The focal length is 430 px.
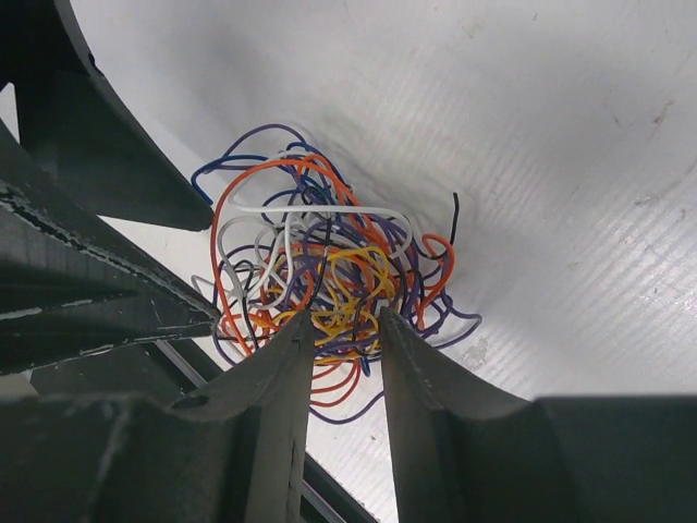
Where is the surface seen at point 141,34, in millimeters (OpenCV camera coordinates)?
(-125, -139, 251)

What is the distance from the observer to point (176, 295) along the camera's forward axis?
0.144m

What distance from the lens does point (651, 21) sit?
5.78 inches

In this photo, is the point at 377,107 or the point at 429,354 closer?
the point at 429,354

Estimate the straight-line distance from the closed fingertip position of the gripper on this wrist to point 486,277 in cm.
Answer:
7.2

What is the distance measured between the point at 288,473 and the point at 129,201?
0.157 metres

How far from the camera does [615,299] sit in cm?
16.5

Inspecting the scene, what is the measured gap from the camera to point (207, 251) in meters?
0.255

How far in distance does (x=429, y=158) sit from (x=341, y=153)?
0.044m

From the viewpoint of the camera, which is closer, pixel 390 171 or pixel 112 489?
pixel 112 489

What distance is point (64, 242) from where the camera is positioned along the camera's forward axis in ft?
0.375

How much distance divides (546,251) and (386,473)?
0.463 feet

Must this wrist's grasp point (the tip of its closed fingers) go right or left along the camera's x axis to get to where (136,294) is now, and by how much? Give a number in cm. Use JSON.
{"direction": "left", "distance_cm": 6.8}

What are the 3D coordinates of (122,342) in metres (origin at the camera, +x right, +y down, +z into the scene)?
(-0.079, 0.026, 0.147)

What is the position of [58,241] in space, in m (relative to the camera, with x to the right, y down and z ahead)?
(-0.079, -0.007, 0.114)

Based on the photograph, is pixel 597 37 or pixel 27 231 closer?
pixel 27 231

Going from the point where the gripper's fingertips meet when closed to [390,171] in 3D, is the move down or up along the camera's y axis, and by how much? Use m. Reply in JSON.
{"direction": "up", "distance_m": 0.062}

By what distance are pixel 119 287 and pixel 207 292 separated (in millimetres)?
129

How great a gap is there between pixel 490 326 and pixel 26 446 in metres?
0.180

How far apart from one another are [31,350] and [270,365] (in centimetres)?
8.9

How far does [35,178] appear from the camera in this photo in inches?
4.07

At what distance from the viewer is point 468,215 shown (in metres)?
0.185

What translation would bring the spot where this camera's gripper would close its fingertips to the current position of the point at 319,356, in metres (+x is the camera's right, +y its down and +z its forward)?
(-0.012, 0.022, 0.039)

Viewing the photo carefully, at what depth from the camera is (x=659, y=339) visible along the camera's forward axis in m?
0.161

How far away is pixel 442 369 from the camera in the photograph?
0.297 feet

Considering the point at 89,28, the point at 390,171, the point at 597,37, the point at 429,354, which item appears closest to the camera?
the point at 429,354

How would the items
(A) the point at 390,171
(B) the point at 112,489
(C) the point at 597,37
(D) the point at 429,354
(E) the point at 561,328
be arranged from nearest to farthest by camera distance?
(B) the point at 112,489, (D) the point at 429,354, (C) the point at 597,37, (E) the point at 561,328, (A) the point at 390,171
